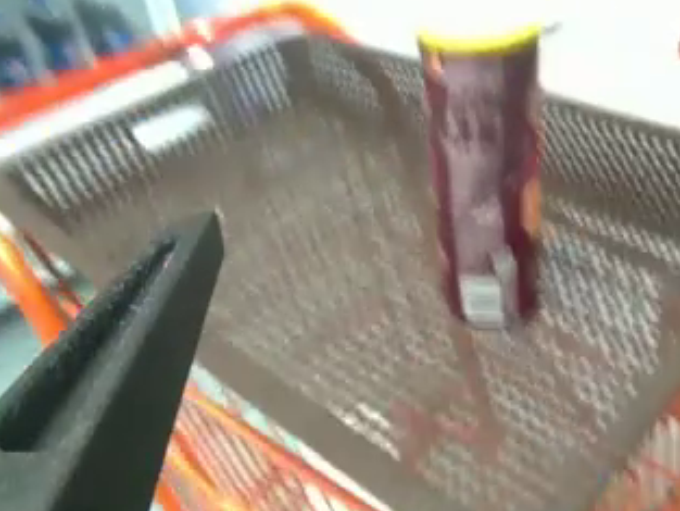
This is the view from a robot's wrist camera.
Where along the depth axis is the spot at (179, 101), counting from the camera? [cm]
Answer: 71.7 centimeters
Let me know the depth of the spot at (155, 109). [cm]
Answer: 70.6 centimeters
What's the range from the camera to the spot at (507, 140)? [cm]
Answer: 39.7 centimeters
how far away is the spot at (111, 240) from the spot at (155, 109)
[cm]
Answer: 13.2 centimeters
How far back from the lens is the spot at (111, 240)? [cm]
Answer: 66.4 centimeters
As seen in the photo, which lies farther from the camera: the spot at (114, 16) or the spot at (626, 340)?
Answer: the spot at (114, 16)
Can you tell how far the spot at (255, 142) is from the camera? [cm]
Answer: 74.7 centimeters
